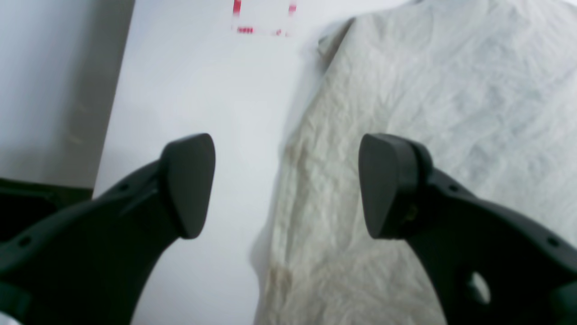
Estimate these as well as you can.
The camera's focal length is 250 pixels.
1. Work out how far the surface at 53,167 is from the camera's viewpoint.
About 390mm
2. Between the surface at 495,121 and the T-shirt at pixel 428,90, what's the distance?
About 79mm
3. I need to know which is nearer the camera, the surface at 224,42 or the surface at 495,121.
The surface at 495,121
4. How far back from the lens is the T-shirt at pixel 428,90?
About 284mm
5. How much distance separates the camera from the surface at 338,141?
About 286mm
